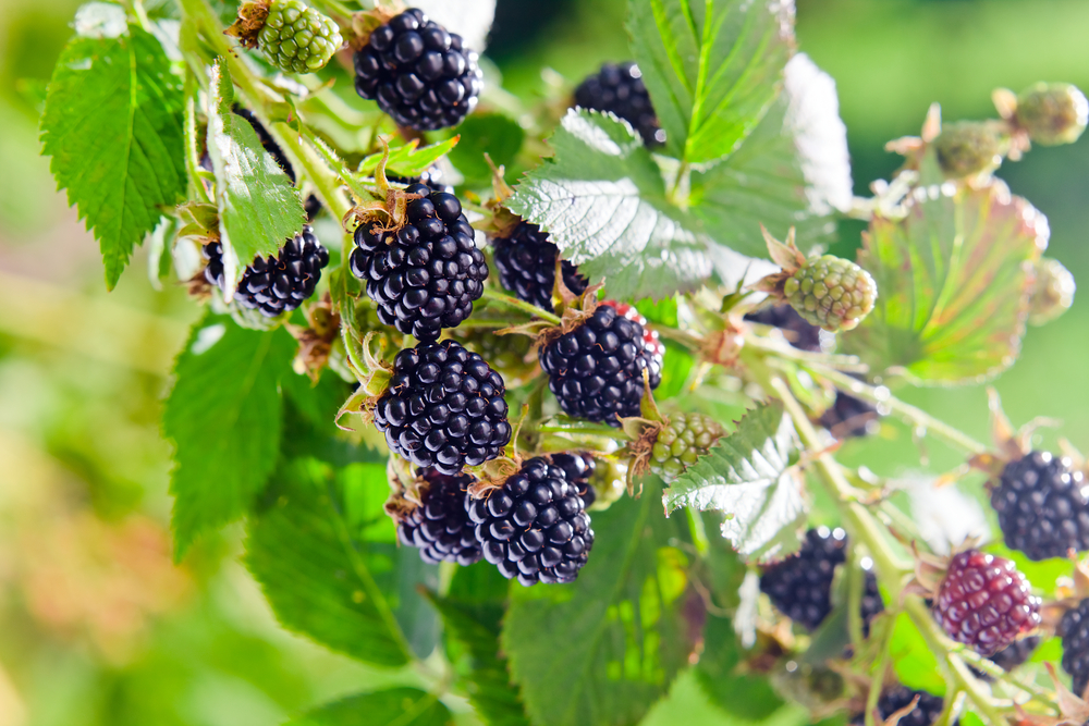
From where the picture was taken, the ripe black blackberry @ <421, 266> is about 158 mm away.
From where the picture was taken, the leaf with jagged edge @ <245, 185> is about 160 mm away.
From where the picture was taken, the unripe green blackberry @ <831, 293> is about 181 mm away.
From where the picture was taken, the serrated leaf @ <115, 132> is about 189 mm away.
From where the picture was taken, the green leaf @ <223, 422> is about 233 mm away.
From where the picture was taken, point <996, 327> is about 229 mm away.
